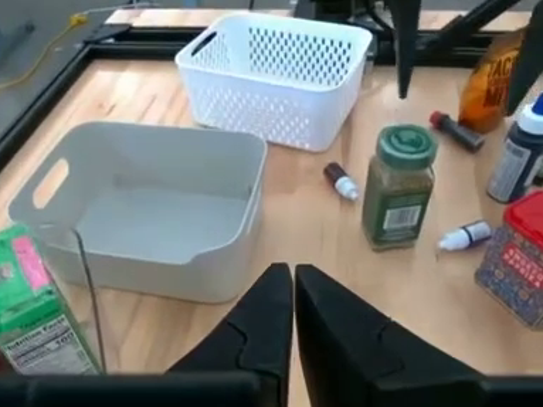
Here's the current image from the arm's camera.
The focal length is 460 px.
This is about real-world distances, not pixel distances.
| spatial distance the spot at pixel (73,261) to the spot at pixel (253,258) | 15 centimetres |
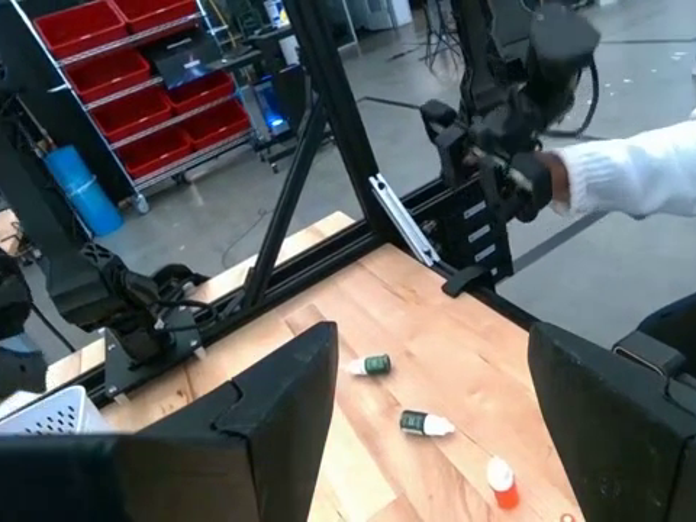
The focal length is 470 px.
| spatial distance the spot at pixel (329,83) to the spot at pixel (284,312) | 31 centimetres |
